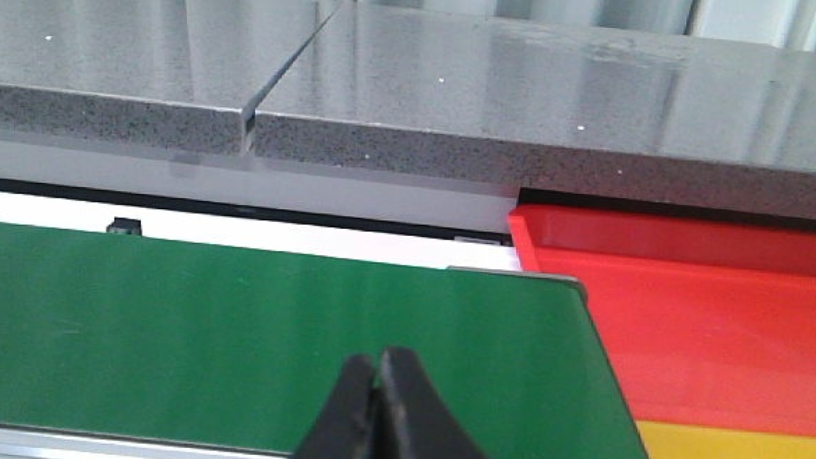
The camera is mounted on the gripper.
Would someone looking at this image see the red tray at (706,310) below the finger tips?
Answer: no
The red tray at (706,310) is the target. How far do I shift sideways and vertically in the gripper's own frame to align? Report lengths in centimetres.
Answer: 23.9 to the right, 16.4 down
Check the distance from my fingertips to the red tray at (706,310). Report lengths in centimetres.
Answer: 44.7
